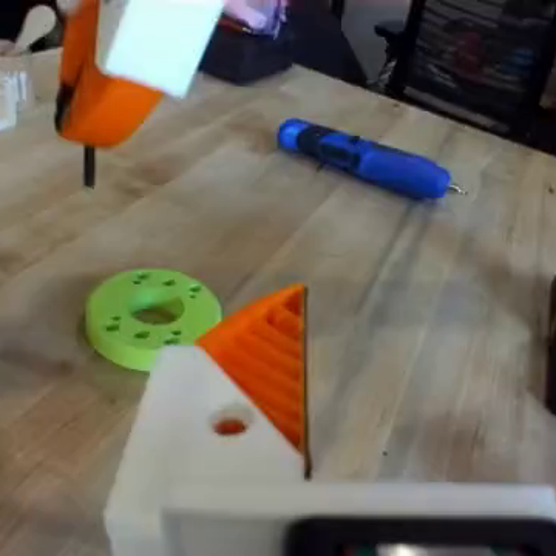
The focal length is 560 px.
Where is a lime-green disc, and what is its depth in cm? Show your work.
Location: (155, 308)
Endpoints: (94, 347), (197, 281)
Apparent size = sqrt((197 - 94)^2 + (347 - 281)^2) = 122 px
True size: about 8.6 cm
Depth = focal length * true size / apparent size = 560 * 8.6 / 122 = 39.5 cm
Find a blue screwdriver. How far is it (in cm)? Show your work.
Location: (399, 170)
Endpoints: (278, 131), (464, 193)
Apparent size = sqrt((464 - 278)^2 + (193 - 131)^2) = 196 px
True size: about 24.6 cm
Depth = focal length * true size / apparent size = 560 * 24.6 / 196 = 70.3 cm
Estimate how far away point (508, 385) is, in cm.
43.2
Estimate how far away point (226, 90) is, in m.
0.812
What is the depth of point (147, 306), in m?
0.398
